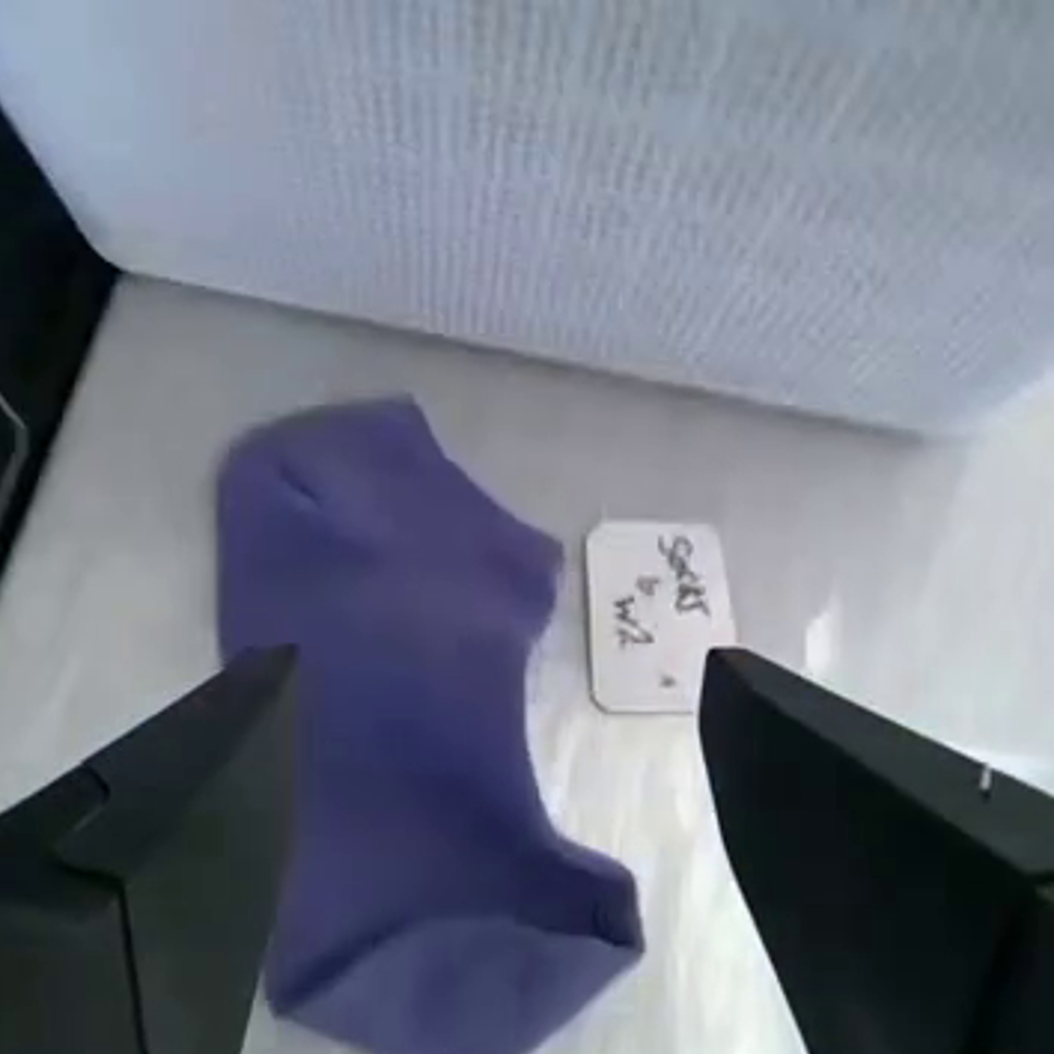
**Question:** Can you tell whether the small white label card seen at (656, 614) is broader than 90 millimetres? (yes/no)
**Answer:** No.

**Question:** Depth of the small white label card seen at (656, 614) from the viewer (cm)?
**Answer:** I'd say 24.7 centimetres.

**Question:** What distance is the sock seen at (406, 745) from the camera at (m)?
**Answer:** Looks like 0.218 metres.

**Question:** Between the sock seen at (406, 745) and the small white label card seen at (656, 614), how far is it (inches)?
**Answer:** I'd say 2.9 inches.

